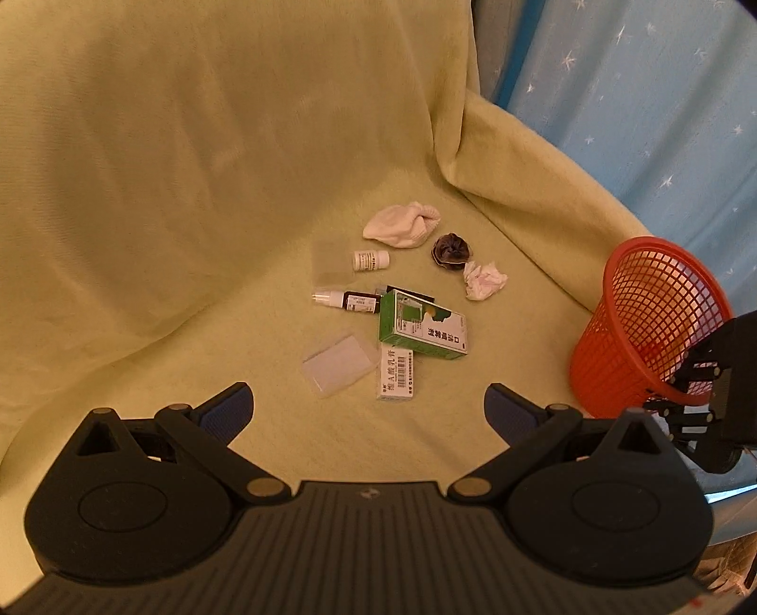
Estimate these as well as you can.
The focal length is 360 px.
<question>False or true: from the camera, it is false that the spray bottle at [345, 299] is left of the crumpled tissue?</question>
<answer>False</answer>
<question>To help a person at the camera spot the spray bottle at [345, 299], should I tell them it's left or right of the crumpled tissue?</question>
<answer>Left</answer>
